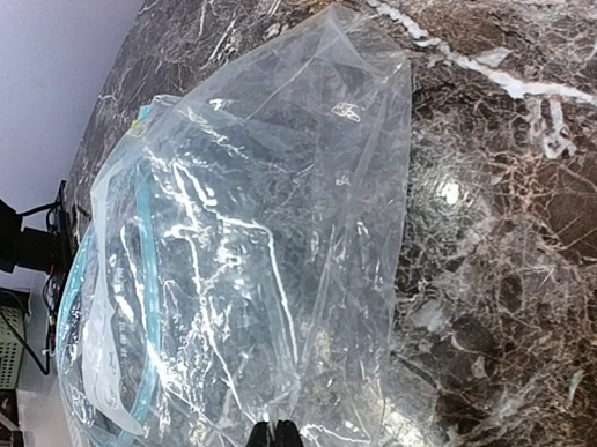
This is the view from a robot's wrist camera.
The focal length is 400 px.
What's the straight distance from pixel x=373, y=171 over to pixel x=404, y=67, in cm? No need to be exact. Approx. 5 centimetres.
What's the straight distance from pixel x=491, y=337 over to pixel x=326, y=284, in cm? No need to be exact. Approx. 6 centimetres.
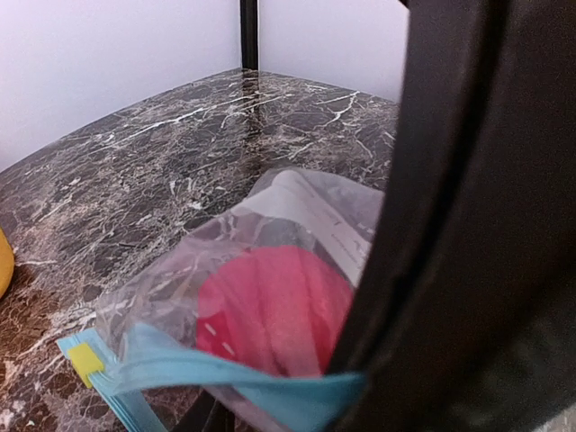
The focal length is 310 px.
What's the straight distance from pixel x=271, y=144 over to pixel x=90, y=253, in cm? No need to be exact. Approx. 22 centimetres.
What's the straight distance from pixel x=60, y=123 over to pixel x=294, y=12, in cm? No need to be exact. Approx. 52 centimetres.
